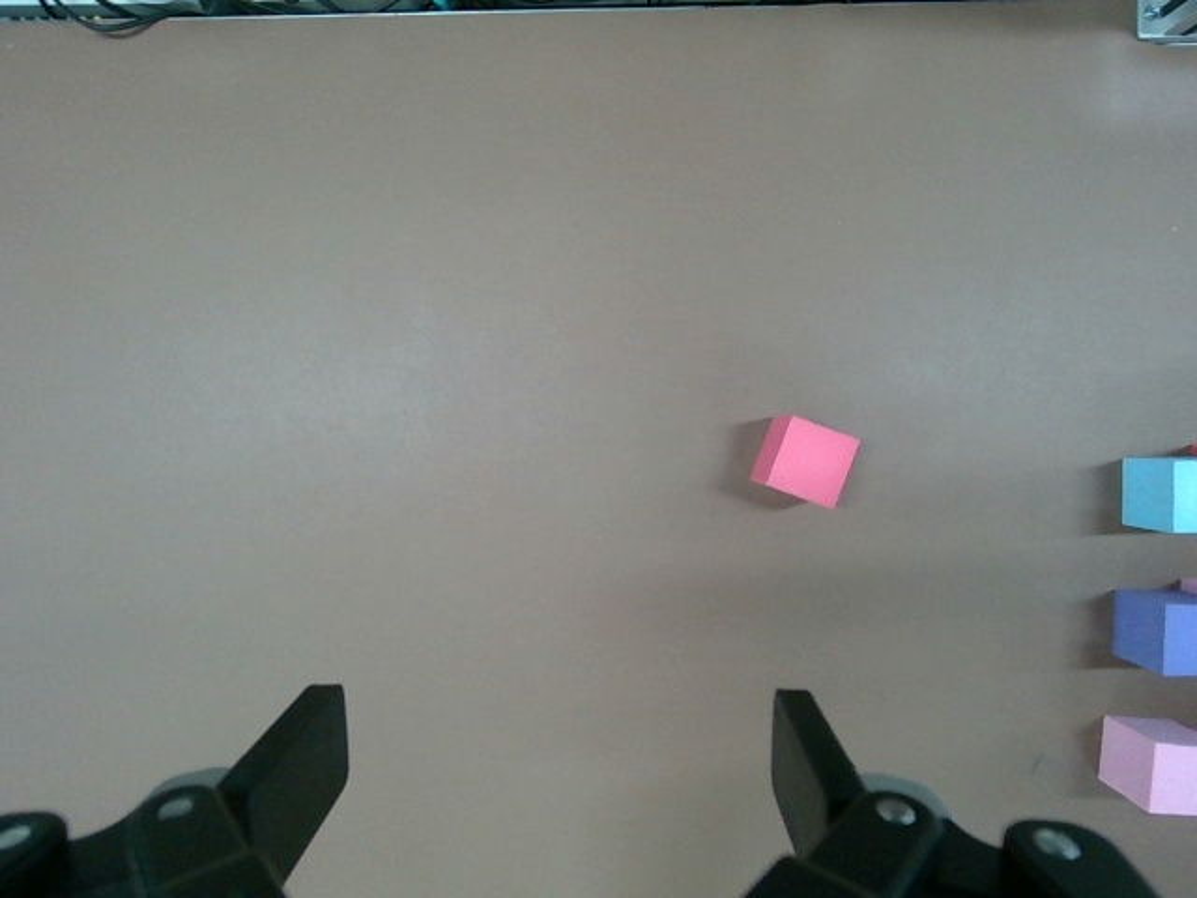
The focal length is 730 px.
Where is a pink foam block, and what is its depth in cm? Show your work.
Location: (1149, 756)
Edges: (1146, 809), (1151, 719)
Size in pixels = √((1151 − 1146)² + (809 − 719)²) = 90 px
True size ≈ 7.6 cm
Distance = focal length × true size / size in pixels = 730 × 7.6 / 90 = 61.6 cm
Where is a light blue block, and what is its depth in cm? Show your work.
Location: (1156, 485)
Edges: (1159, 459), (1159, 530)
Size in pixels = 530 − 459 = 71 px
True size ≈ 6.0 cm
Distance = focal length × true size / size in pixels = 730 × 6.0 / 71 = 61.7 cm
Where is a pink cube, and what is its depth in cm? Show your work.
Location: (805, 459)
Edges: (763, 445), (846, 474)
Size in pixels = √((846 − 763)² + (474 − 445)²) = 88 px
True size ≈ 7.1 cm
Distance = focal length × true size / size in pixels = 730 × 7.1 / 88 = 58.9 cm
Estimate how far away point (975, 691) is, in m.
0.66
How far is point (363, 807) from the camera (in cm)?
64.8
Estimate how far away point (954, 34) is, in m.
0.64
